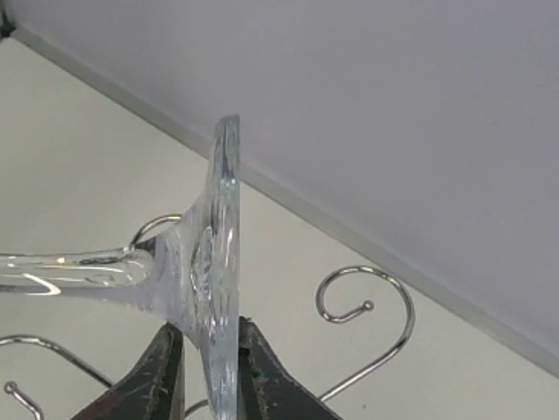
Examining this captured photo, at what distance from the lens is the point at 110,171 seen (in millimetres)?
732

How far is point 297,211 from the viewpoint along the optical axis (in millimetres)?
759

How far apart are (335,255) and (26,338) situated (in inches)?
14.33

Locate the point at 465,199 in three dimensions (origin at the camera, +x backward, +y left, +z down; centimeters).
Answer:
(-64.2, -19.1, -1.0)

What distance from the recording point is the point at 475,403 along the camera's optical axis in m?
0.657

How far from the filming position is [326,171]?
0.727m

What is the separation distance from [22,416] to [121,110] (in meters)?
0.413

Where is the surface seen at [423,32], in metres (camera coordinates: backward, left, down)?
(-0.546, -0.125, -0.154)

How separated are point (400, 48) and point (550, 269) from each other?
28.1 centimetres

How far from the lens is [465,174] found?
0.621 m

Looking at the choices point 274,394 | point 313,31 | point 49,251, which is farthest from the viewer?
point 49,251

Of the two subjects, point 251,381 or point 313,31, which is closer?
point 251,381

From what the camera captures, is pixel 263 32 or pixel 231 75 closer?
pixel 263 32

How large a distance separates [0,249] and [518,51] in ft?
1.802

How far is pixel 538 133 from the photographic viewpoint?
21.74 inches

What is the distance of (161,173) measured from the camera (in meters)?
0.746

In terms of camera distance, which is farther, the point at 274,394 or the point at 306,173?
the point at 306,173

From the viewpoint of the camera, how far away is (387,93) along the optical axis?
60.8 centimetres

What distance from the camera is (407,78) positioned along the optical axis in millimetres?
585

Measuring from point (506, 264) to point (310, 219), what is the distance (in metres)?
0.230

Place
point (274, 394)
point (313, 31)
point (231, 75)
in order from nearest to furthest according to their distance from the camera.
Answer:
1. point (274, 394)
2. point (313, 31)
3. point (231, 75)

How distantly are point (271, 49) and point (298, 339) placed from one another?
314 millimetres

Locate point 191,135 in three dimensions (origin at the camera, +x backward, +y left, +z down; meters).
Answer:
(-0.796, 0.118, -0.098)
